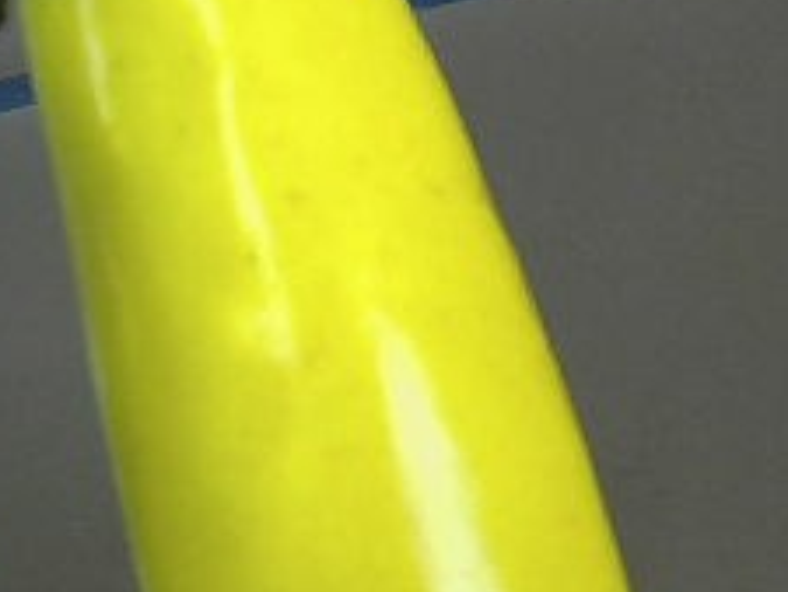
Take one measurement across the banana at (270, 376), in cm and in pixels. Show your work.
Actual span: about 3.8 cm
Opposite edges: (106, 409), (536, 324)
Span in the image = sqrt((536 - 106)^2 + (409 - 324)^2) = 438 px
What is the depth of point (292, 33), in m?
0.14
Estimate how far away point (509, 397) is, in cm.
13.0
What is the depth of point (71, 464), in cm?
43.8
